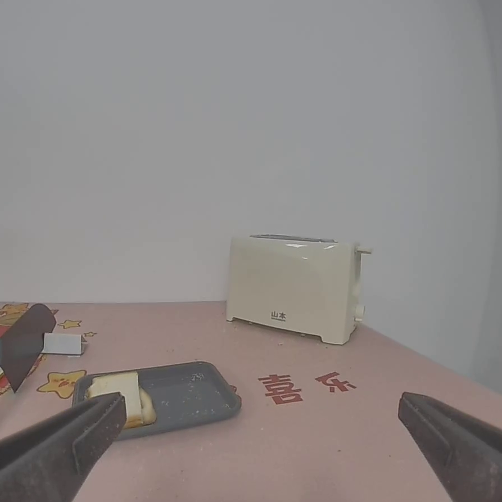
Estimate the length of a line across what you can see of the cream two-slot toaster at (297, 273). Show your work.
True size ≈ 15.3 cm
Edges: (290, 330), (302, 238)
Size in pixels = sqrt((302 - 290)^2 + (330 - 238)^2) = 93 px
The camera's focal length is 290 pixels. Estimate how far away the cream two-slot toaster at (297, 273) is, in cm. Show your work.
Depth = focal length * true size / size in pixels = 290 * 15.3 / 93 = 47.7 cm
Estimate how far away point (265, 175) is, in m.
0.67
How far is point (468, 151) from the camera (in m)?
0.90
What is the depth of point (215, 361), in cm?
37.5
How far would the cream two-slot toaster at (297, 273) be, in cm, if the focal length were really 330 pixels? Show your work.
Depth = focal length * true size / size in pixels = 330 * 15.3 / 93 = 54.3 cm
